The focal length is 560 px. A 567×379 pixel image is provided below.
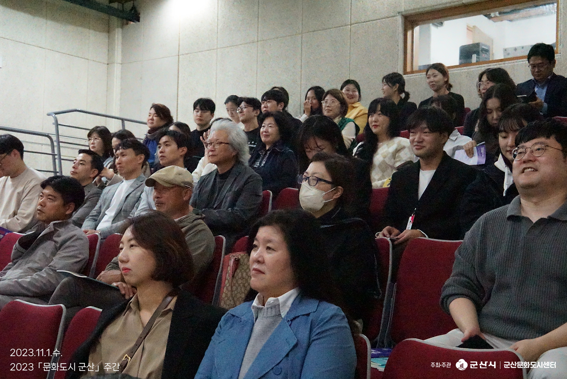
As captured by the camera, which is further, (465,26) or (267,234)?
(465,26)

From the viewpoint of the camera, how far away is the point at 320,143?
3109mm

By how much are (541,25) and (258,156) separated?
3.07 metres

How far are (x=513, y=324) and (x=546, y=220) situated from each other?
318mm

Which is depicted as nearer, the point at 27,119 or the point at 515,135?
the point at 515,135

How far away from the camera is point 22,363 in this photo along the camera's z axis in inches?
76.9

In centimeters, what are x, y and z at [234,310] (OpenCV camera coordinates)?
(-14, 35, 162)

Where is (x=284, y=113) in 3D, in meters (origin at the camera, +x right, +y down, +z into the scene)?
(0.00, -0.56, 4.09)

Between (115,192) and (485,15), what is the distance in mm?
3992

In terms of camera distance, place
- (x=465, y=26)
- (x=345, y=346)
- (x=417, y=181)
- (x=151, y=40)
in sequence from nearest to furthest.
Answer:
(x=345, y=346)
(x=417, y=181)
(x=465, y=26)
(x=151, y=40)

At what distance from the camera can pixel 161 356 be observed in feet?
5.57

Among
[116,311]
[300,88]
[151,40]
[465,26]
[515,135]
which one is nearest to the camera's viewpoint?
[116,311]

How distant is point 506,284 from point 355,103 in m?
4.09

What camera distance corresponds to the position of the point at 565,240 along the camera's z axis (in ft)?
5.17

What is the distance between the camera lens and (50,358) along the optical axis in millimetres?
1939

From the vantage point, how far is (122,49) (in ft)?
28.8

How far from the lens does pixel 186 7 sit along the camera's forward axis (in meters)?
8.02

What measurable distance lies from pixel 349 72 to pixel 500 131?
413 centimetres

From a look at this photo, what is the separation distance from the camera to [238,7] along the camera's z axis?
7453 mm

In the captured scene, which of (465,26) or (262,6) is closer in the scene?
(465,26)

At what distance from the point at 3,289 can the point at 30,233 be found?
0.36m

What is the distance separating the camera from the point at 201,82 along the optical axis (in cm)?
784

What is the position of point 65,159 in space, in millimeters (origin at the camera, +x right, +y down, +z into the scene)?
(-2558, -348, 6551)
